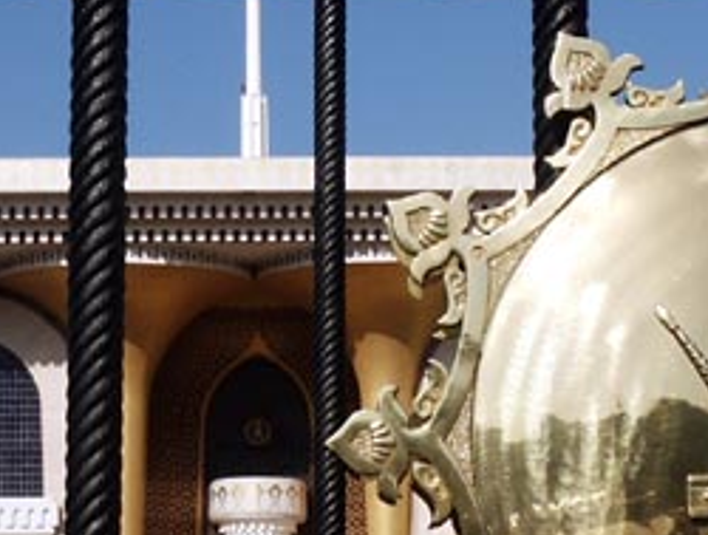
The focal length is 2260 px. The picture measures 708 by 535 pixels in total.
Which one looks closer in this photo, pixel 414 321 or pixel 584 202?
pixel 584 202

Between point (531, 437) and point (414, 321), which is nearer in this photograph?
point (531, 437)

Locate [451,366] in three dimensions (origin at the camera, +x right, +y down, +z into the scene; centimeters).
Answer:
(16, 16, 358)

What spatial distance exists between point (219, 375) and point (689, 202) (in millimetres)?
38368

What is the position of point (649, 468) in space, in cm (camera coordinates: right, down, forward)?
(47, 32, 353)

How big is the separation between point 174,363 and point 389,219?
3877 centimetres

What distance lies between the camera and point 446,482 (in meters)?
3.53

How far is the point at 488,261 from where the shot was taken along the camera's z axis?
3620 mm

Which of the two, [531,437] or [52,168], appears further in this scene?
[52,168]

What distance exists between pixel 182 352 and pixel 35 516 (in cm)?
403

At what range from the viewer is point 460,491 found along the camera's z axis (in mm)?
3538

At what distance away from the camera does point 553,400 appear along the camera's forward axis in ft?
11.7

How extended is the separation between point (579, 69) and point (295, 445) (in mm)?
38416

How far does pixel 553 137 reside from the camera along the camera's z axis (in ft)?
12.3

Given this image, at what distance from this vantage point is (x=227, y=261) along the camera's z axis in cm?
3818

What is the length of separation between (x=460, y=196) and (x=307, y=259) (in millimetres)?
32697

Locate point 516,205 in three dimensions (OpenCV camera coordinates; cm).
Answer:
(26, -10, 361)

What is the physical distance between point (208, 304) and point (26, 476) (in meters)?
5.01

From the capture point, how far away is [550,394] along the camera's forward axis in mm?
3557

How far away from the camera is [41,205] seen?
37.6 meters

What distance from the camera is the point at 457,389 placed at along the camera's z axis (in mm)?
3565
